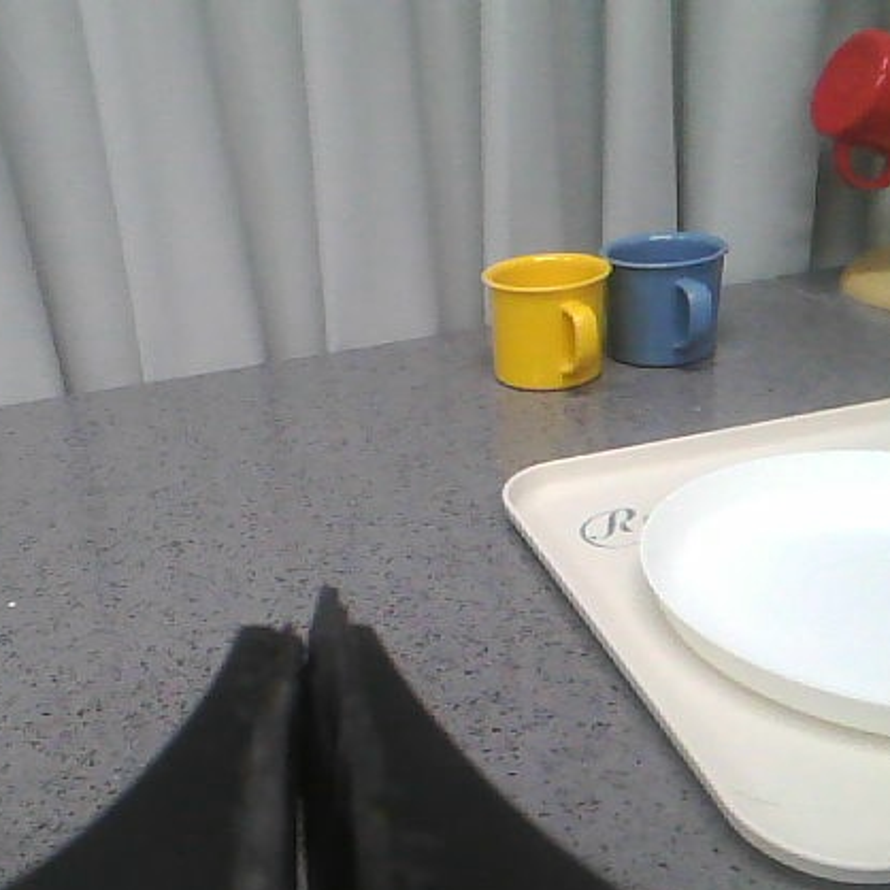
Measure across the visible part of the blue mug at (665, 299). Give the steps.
Actual size ~ 6.3 cm
Edges: (610, 299), (718, 299)
Size in the image = 718 - 610 = 108 px
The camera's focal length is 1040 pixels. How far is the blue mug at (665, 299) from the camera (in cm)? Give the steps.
Depth = focal length * actual size / size in the image = 1040 * 6.3 / 108 = 60.7 cm
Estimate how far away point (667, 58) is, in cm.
72.3
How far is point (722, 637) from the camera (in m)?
0.39
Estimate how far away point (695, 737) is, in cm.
35.2
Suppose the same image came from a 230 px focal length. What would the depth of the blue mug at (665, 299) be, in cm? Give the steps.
Depth = focal length * actual size / size in the image = 230 * 6.3 / 108 = 13.4 cm
